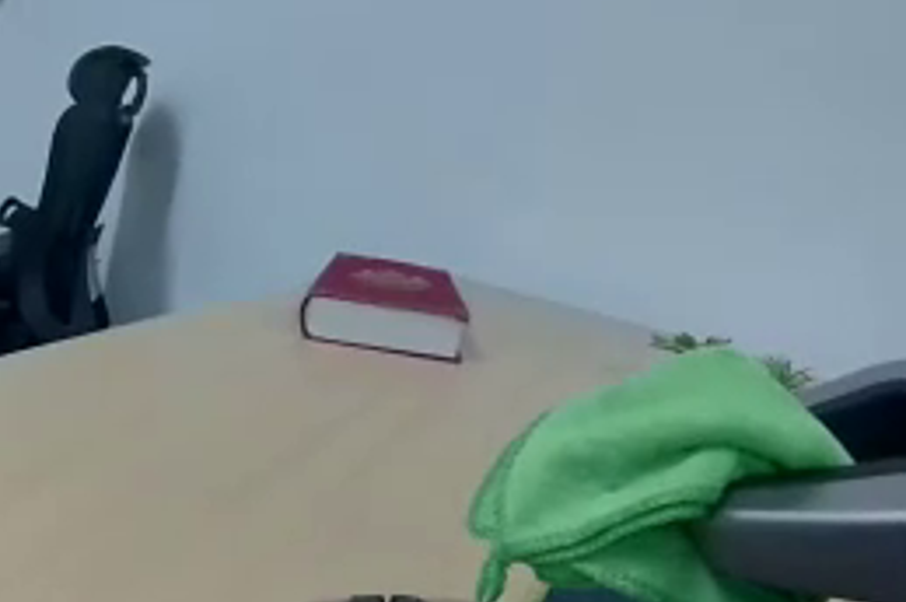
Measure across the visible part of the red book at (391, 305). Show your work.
True size: about 16.8 cm
Endpoints: (308, 292), (467, 318)
Size in pixels = sqrt((467 - 308)^2 + (318 - 292)^2) = 161 px
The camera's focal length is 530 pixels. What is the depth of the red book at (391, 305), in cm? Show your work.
Depth = focal length * true size / size in pixels = 530 * 16.8 / 161 = 55.3 cm
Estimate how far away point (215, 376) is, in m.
0.433
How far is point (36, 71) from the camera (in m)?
1.630
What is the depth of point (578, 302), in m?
1.021
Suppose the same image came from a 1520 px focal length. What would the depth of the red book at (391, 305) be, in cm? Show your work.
Depth = focal length * true size / size in pixels = 1520 * 16.8 / 161 = 158.6 cm
